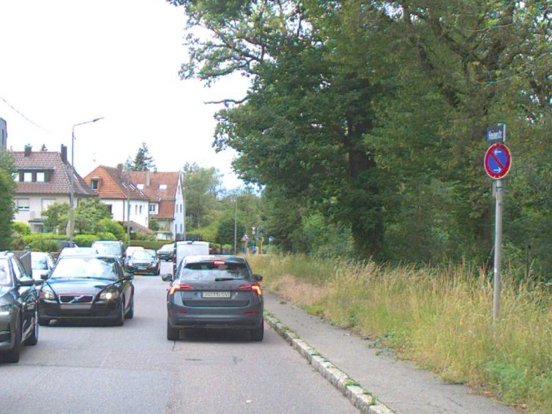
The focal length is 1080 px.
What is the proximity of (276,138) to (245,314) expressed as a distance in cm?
1749

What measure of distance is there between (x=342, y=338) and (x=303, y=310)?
28.4 feet

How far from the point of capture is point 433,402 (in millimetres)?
10728

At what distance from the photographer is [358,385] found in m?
12.0

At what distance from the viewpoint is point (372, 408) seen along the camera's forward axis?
1061cm

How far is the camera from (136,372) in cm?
1397

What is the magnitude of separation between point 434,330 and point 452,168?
9003 mm

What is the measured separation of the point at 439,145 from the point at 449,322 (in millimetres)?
8341

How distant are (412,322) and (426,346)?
1.25m

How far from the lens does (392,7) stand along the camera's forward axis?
25044 mm

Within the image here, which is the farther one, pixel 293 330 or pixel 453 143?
pixel 453 143

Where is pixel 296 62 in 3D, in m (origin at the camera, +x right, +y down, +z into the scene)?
(0.65, -4.46, 35.31)

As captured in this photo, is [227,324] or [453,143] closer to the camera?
[227,324]

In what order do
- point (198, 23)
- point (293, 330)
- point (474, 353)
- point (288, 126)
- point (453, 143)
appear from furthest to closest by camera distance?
point (198, 23), point (288, 126), point (453, 143), point (293, 330), point (474, 353)

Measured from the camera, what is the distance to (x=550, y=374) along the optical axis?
1054cm

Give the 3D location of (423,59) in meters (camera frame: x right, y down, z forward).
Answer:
(3.54, -3.39, 26.46)

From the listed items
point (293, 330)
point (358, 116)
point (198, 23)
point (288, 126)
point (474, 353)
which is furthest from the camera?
point (198, 23)

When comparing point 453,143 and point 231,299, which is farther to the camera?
point 453,143

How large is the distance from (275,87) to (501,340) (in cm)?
2561

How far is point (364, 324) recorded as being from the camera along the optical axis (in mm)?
20209

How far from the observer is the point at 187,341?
1886cm

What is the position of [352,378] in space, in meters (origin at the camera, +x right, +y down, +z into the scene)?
(0.90, 1.91, 12.66)

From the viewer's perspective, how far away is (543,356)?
10.7 m
